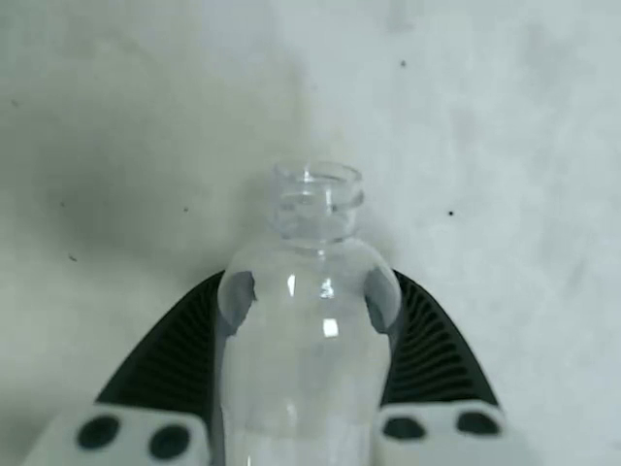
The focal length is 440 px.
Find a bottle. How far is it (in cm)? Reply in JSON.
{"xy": [309, 296], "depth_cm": 12.5}
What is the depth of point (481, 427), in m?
0.077
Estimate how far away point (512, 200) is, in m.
0.116
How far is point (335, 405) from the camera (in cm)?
14.0
